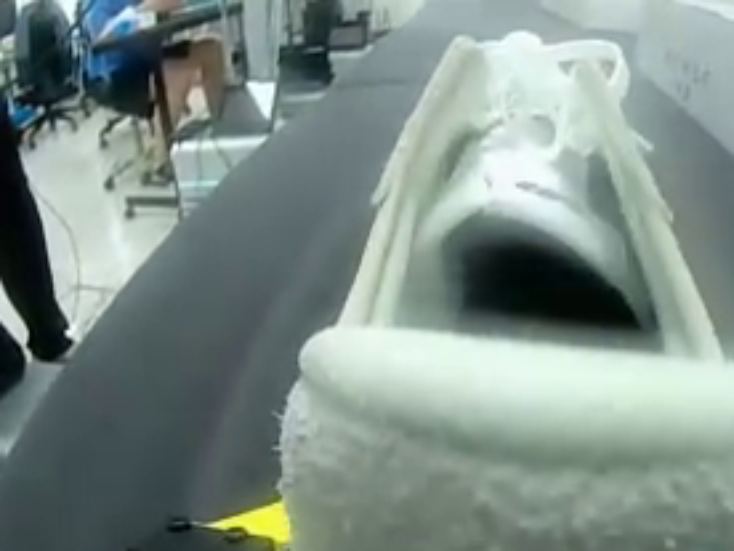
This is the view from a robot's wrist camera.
Relative to the camera, is the point at (232, 480) nearer than the point at (426, 549)? Answer yes or no. Answer: no
So how far is the point at (232, 480) from the point at (121, 33)? Answer: 2.17 m
Give me the range from the camera to the point at (121, 33). Answer: 1.87 m
